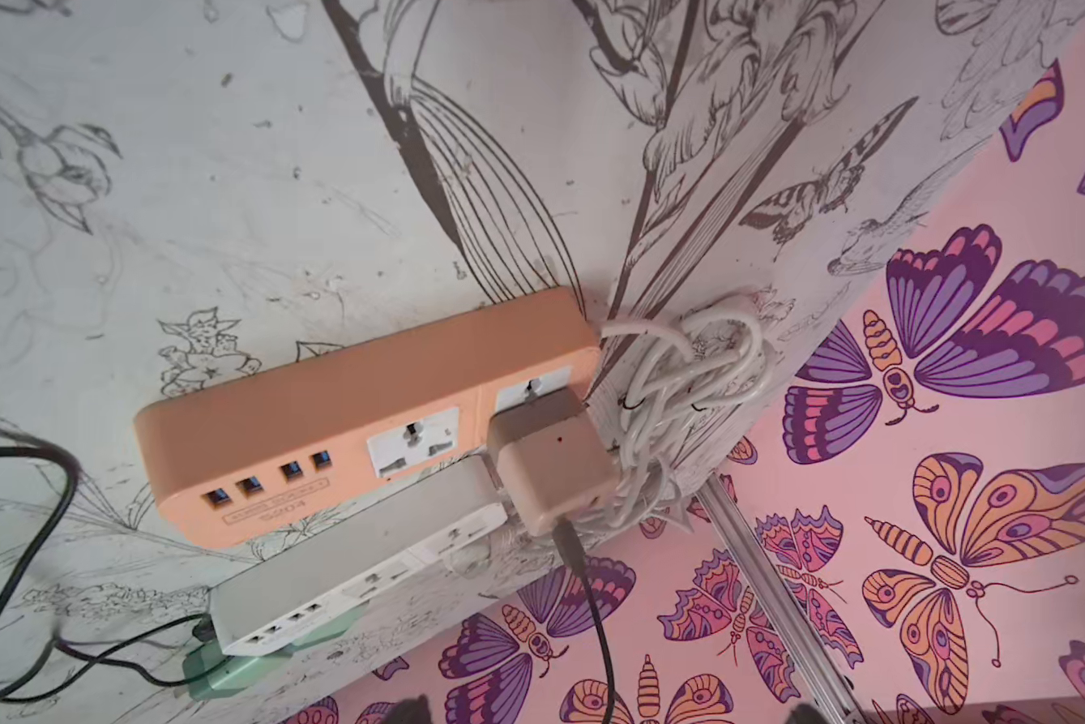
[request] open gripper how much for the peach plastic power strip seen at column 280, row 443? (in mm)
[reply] 52 mm
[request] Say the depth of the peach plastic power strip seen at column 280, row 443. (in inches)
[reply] 6.9 in
